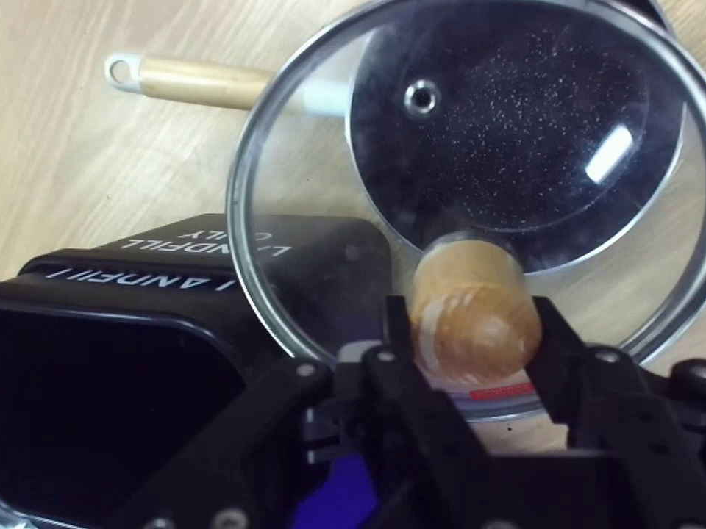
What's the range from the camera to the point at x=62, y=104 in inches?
About 18.3 inches.

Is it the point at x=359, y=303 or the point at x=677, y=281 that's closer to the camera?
The point at x=677, y=281 sits closer.

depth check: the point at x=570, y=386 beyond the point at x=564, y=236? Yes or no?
No.

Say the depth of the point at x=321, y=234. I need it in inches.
The point at x=321, y=234 sits about 8.1 inches away.

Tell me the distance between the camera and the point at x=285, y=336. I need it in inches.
It's about 8.3 inches away.

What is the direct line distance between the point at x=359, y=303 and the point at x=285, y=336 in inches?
Just about 1.3 inches.

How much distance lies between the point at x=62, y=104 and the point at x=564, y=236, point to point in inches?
17.4 inches

